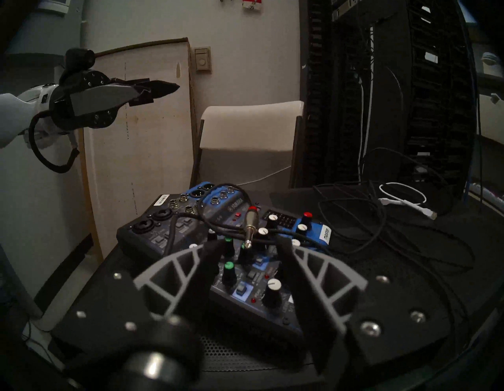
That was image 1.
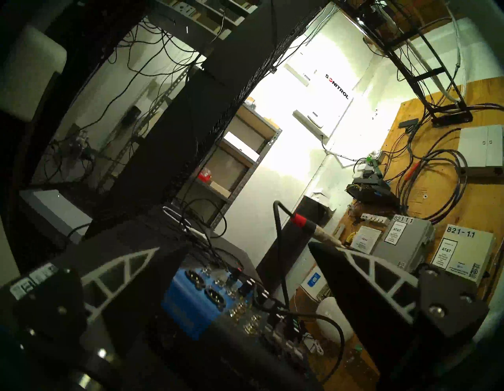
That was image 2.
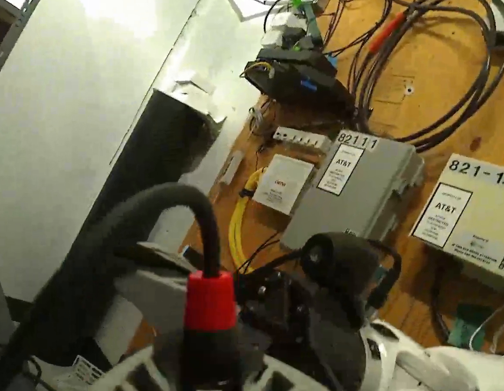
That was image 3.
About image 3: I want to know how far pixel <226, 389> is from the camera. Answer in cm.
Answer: around 10.6 centimeters
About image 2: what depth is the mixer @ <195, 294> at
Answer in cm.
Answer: around 14.3 centimeters
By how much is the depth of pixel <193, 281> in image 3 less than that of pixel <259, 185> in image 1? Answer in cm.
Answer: 114.0 centimeters
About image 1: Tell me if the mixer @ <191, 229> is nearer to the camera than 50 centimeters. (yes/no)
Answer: yes
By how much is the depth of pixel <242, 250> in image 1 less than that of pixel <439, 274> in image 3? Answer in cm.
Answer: 80.9 centimeters
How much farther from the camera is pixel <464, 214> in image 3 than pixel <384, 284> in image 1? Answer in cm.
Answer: 83.2 centimeters
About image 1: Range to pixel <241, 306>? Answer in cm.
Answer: around 12.7 centimeters
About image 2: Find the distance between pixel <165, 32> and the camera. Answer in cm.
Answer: around 80.9 centimeters
